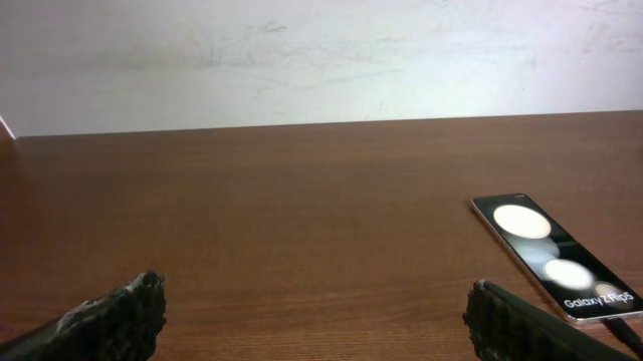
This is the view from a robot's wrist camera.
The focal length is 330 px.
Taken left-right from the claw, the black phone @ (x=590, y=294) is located twenty-three centimetres to the right.
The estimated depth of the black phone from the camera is twenty-eight centimetres.
